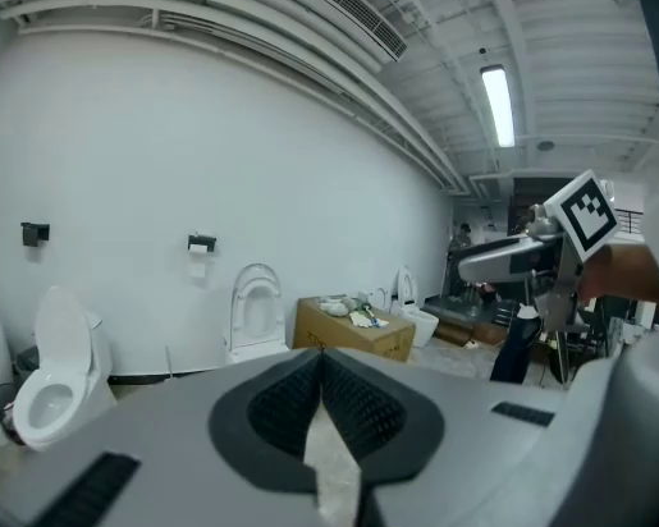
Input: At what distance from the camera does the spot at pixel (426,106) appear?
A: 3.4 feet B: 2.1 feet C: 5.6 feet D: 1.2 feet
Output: C
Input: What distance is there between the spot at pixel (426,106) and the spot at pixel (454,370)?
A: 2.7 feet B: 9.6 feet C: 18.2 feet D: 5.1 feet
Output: B
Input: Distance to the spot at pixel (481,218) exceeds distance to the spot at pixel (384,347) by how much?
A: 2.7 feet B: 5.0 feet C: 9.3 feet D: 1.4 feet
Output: C
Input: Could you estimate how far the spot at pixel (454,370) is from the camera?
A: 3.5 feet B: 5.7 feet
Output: B
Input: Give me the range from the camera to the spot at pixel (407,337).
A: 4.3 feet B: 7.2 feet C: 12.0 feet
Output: A
